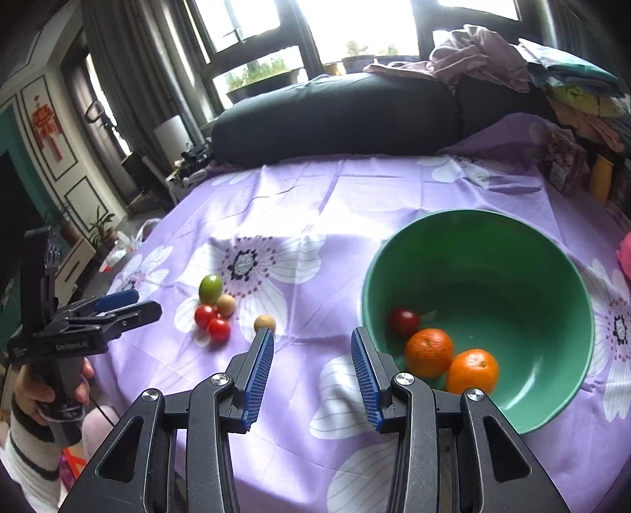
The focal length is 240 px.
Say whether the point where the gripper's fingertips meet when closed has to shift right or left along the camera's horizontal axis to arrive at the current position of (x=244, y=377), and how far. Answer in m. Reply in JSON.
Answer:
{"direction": "left", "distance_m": 0.026}

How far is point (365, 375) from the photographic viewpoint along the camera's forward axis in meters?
0.089

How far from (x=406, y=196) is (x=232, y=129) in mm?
594

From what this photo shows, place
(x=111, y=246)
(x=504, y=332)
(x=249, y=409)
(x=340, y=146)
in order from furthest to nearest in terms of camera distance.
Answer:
(x=111, y=246) → (x=340, y=146) → (x=504, y=332) → (x=249, y=409)

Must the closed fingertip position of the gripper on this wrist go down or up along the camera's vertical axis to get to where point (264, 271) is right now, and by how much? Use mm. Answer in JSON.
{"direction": "up", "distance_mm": 36}

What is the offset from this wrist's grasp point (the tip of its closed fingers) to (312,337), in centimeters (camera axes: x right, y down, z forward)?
(-0.3, 2.8, 10.2)

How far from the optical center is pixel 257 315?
0.283 metres

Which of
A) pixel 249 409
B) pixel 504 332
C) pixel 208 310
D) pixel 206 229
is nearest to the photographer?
pixel 249 409

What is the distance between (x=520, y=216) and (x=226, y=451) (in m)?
0.431

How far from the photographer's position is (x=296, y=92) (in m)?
0.543

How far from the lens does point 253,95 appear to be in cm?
112.6

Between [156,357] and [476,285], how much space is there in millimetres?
385

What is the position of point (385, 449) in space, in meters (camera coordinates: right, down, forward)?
(0.050, 0.126, 0.132)

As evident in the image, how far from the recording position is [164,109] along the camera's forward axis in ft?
3.095

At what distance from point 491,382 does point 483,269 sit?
0.131m

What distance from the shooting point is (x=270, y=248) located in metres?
0.327

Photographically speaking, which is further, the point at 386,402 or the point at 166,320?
the point at 166,320

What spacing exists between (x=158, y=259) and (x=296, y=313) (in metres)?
0.365

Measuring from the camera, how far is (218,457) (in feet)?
0.140

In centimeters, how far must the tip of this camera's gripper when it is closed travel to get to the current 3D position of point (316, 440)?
9.1

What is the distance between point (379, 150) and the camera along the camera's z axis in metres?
0.521

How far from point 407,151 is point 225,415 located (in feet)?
1.971

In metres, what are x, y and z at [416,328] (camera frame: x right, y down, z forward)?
(0.094, 0.053, 0.206)

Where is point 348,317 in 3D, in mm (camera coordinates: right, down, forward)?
(30, 40, 210)

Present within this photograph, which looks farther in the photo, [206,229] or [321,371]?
[206,229]

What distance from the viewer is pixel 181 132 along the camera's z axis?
3.254 ft

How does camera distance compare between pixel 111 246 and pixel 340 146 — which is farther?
pixel 111 246
